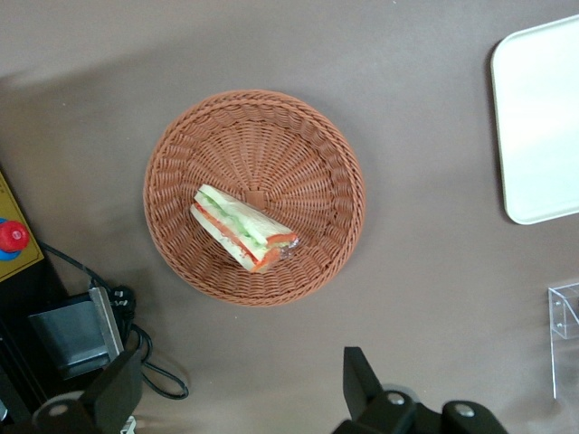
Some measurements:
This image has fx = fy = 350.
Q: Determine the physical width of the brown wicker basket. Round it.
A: Around 29 centimeters
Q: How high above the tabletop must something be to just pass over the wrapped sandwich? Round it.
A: Around 13 centimeters
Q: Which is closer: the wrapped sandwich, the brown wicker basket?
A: The wrapped sandwich
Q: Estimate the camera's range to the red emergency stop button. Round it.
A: Around 47 centimeters
